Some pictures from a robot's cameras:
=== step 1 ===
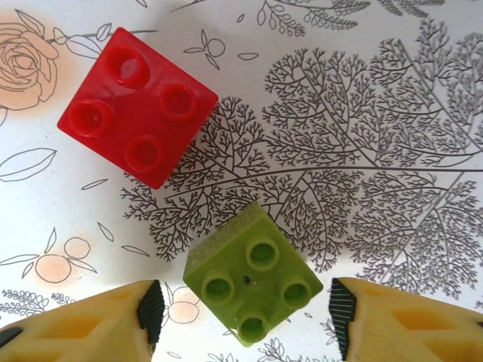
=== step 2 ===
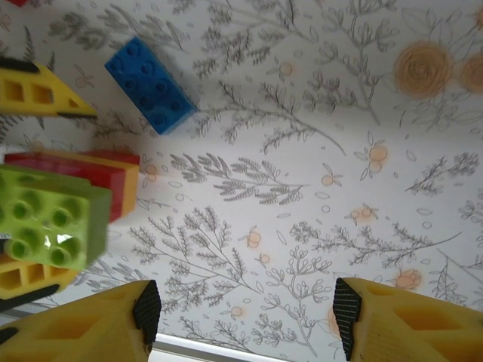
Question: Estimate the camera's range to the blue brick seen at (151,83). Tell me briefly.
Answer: 8.2 in, roughly.

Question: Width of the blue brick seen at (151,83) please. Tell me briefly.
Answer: Just about 1.3 in.

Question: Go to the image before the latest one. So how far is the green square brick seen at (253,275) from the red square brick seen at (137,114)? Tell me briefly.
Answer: Looks like 2.2 in.

